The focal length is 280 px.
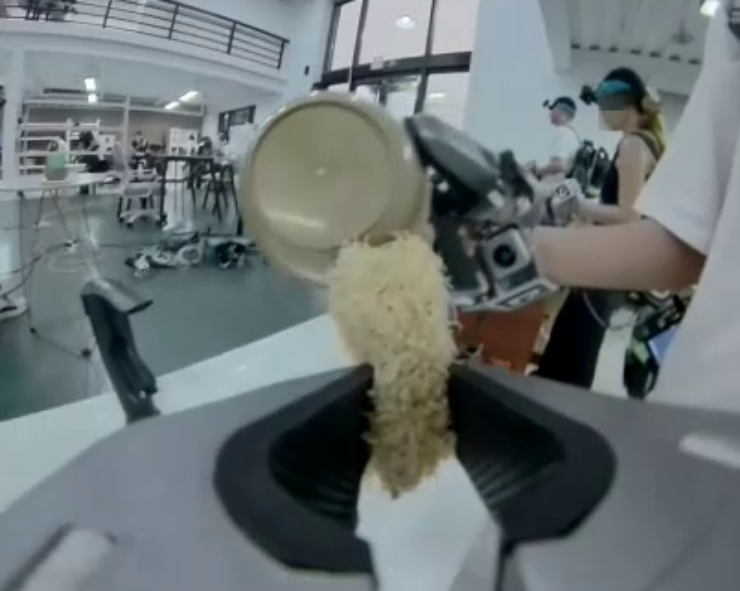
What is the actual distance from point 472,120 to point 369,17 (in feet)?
11.811

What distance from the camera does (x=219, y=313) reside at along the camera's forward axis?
1.464 m

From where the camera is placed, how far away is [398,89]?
4.081 meters

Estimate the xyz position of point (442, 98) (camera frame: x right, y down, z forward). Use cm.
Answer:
(114.6, -317.1, 366.2)

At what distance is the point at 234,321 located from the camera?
1433mm

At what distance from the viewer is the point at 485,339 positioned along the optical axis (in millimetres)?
1076

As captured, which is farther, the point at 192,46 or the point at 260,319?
the point at 192,46

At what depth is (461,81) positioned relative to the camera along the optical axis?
133.08 inches

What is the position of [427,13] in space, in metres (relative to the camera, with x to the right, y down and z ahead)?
(0.891, -4.797, 3.173)

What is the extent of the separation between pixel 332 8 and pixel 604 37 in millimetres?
5708

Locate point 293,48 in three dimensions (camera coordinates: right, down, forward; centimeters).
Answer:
(-199.6, -559.2, 482.5)

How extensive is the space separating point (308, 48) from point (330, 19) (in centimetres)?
87.6

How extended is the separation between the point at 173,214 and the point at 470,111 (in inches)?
165.00

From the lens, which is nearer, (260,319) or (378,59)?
(260,319)

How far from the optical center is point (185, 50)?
355.7cm

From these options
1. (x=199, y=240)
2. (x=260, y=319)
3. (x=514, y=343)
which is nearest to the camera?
(x=514, y=343)

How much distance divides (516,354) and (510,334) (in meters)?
0.092

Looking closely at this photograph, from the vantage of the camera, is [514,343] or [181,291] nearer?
[514,343]

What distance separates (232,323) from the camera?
1.416 meters

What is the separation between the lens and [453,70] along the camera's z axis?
132.82 inches

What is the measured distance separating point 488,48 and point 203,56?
5380 mm

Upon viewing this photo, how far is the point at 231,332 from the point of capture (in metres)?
1.353

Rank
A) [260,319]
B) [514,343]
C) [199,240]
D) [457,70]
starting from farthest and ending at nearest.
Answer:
[457,70] → [199,240] → [260,319] → [514,343]
